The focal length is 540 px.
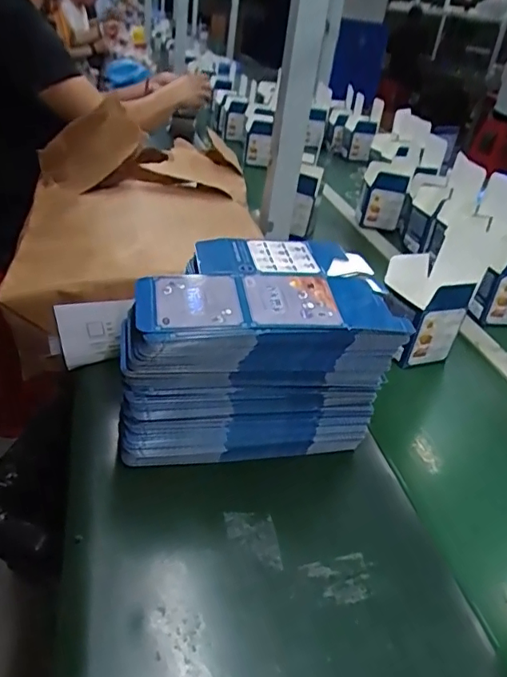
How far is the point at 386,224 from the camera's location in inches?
43.48

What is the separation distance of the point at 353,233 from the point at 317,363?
2.669 ft

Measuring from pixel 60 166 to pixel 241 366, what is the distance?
550 mm

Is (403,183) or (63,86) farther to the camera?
(403,183)

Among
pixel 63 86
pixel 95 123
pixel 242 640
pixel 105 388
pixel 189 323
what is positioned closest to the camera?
pixel 242 640

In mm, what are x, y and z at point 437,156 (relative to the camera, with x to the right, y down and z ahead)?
(386, -383, 1135)

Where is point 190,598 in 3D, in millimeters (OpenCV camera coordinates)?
(-48, 198, 411)

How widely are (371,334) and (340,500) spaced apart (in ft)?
0.71

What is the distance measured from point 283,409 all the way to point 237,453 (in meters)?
0.07

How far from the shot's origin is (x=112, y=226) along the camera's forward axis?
0.67 metres

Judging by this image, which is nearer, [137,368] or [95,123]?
[137,368]

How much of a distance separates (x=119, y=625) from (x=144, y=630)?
18 mm

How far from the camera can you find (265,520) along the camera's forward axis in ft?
1.56

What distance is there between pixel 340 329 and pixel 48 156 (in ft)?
1.97

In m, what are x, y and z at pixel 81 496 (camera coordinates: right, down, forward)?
(-0.152, 0.140, 0.477)

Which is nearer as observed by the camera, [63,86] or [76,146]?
[76,146]

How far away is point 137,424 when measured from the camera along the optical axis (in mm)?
488

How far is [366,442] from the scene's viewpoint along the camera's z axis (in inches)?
23.12

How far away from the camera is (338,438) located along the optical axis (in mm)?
546

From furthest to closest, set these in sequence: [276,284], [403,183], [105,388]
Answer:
[403,183], [105,388], [276,284]

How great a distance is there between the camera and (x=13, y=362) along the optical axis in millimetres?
1509

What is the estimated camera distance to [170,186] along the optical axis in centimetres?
83.6

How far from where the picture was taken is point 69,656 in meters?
0.36
